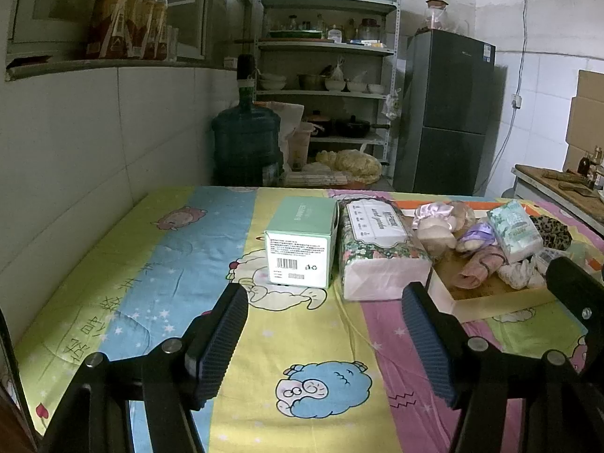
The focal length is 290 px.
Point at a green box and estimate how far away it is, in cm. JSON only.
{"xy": [300, 234], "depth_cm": 27.2}
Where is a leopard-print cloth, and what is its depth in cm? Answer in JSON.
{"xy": [555, 234], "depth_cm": 31.6}
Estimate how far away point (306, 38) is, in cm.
174.2
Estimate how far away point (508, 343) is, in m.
0.22
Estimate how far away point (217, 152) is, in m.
1.03
